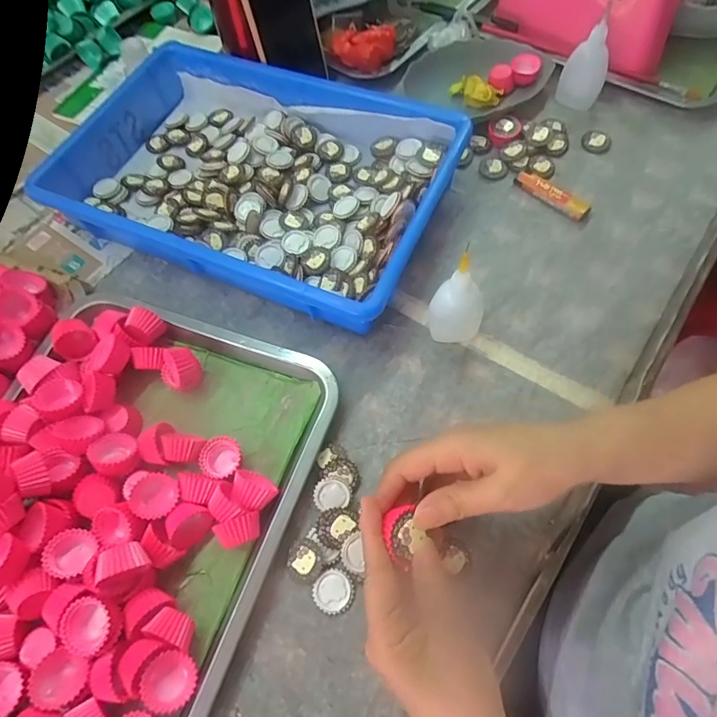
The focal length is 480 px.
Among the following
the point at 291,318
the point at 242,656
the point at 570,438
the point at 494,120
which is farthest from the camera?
the point at 494,120

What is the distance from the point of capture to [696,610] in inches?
9.92

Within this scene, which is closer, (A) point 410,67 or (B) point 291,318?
(B) point 291,318

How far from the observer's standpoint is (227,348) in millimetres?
409

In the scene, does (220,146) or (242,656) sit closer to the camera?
(242,656)

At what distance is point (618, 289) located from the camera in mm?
434

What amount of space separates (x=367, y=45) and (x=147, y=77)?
9.52 inches

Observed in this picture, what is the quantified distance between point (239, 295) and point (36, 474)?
0.702ft

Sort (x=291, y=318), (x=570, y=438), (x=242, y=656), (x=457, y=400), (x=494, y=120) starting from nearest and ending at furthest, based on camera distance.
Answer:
(x=570, y=438)
(x=242, y=656)
(x=457, y=400)
(x=291, y=318)
(x=494, y=120)

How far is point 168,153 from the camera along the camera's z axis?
1.726 feet

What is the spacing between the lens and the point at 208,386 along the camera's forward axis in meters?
0.414

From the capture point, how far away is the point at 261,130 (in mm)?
512

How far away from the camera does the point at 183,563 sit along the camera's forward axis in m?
0.353

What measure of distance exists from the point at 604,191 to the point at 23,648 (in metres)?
0.612

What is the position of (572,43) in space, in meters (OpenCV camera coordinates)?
(0.238, -0.352, 0.536)

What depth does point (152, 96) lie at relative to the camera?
0.530 m

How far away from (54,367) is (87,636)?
0.669 feet

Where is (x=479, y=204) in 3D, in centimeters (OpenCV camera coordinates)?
(12.2, -15.6, 48.6)

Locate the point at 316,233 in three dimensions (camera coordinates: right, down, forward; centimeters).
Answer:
(-4.0, -11.9, 45.5)

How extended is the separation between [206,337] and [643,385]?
0.372 m

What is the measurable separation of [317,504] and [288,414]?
3.12 inches

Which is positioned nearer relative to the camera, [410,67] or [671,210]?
[671,210]

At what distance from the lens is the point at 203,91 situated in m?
0.548
